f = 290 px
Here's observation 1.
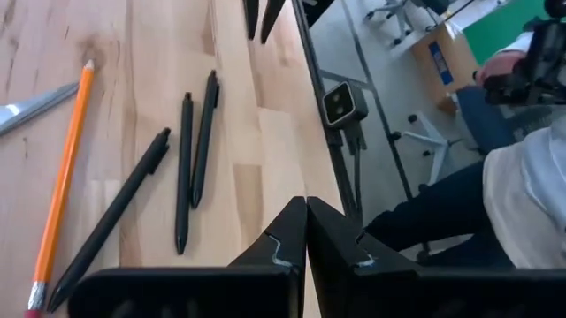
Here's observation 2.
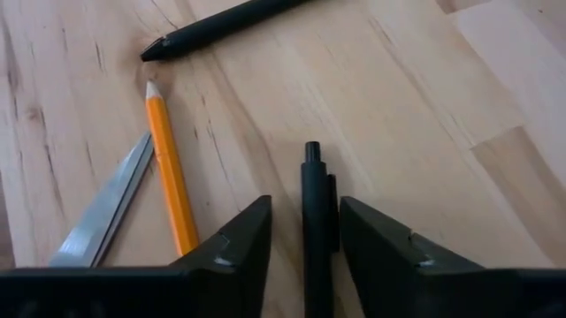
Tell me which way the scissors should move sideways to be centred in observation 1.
Right.
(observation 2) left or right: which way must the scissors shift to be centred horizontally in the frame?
Right.
